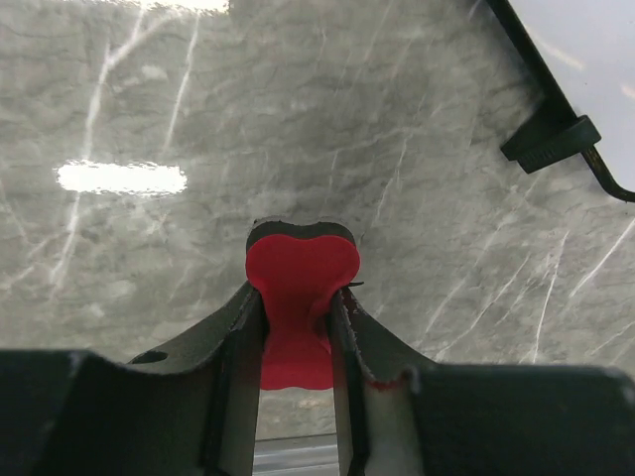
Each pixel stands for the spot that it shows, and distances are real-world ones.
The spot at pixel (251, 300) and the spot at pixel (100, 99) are 4.3 inches apart.
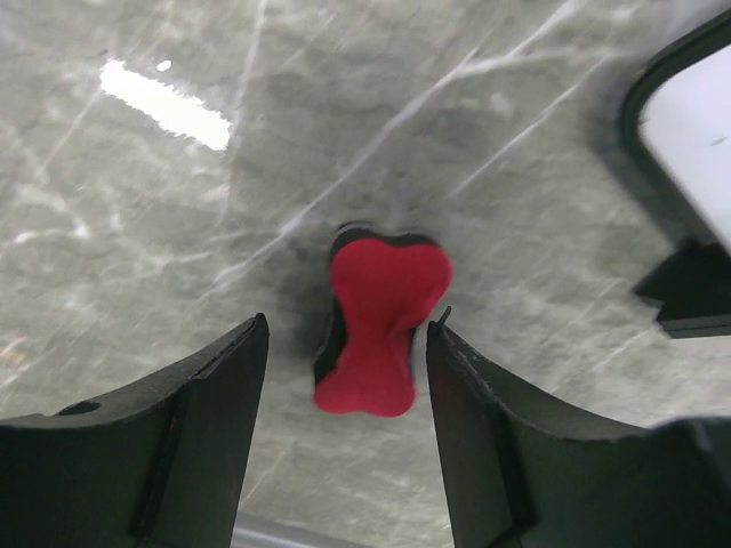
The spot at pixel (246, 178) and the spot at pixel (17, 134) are 2.6 inches apart.
